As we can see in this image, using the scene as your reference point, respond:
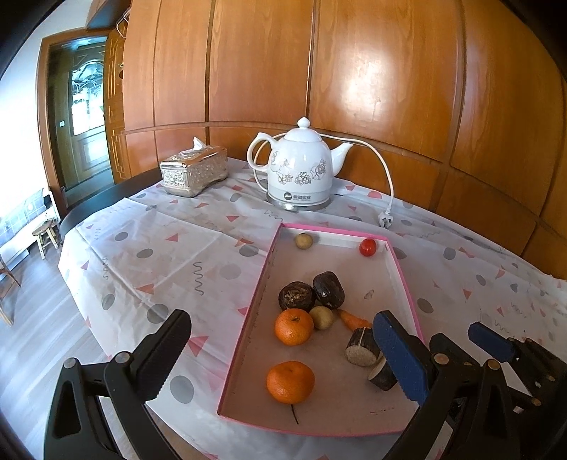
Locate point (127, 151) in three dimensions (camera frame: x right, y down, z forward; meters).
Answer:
(-0.931, -0.573, 0.984)

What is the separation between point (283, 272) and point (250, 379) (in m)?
0.16

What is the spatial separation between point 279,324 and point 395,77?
56.8cm

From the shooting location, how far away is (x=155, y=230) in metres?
0.38

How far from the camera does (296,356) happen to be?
7.84 inches

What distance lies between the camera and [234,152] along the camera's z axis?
2.234 feet

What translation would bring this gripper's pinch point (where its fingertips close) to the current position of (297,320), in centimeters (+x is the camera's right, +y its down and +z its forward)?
(1.6, 3.6, 6.7)

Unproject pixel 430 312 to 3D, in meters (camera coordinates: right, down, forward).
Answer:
(0.209, 0.094, 0.244)

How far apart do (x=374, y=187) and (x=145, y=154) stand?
3.545ft

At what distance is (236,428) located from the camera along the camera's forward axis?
0.452 ft

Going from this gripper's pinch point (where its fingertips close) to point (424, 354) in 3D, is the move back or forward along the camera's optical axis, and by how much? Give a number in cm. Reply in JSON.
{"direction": "back", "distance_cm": 6.7}

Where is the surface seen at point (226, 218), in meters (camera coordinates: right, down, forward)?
(-0.110, -0.055, 0.426)

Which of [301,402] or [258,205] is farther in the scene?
[258,205]

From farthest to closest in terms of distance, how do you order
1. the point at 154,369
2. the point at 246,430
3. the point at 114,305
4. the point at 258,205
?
the point at 258,205
the point at 114,305
the point at 246,430
the point at 154,369

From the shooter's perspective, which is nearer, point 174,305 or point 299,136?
point 174,305

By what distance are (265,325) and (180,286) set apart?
5.05 inches

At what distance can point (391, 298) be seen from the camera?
265mm

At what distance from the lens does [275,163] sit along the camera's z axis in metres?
0.43

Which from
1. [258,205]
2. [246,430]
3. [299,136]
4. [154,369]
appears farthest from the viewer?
[258,205]

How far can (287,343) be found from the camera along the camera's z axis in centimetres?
19.3

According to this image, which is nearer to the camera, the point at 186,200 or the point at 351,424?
the point at 351,424

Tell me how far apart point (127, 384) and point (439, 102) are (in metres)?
0.64

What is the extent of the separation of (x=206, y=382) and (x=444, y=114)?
0.66 metres

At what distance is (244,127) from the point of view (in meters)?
0.61

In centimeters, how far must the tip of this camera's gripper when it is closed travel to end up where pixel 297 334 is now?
7.8

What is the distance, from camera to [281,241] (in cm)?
35.4

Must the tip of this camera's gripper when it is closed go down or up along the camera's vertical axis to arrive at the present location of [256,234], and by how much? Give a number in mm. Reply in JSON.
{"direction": "up", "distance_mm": 56}
